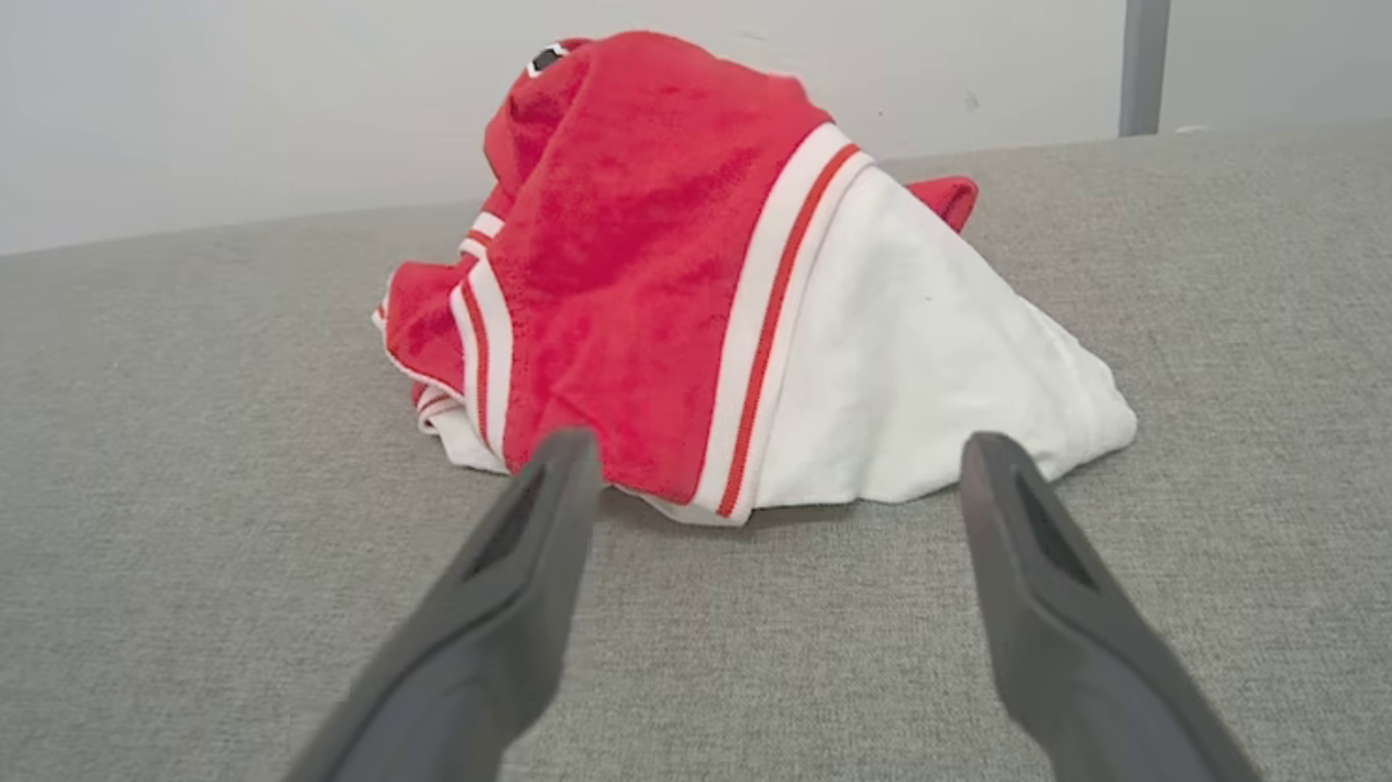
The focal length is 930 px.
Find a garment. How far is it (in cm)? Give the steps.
Position in the image: (715, 300)
Edge pixels: (718, 522), (820, 110)
Size in the image = sqrt((820 - 718)**2 + (522 - 110)**2) = 424 px
Physical size ~ 11.7 cm
Depth = focal length * physical size / size in the image = 930 * 11.7 / 424 = 25.7 cm
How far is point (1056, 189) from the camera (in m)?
0.397
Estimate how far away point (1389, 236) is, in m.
0.332
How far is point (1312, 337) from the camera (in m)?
0.284
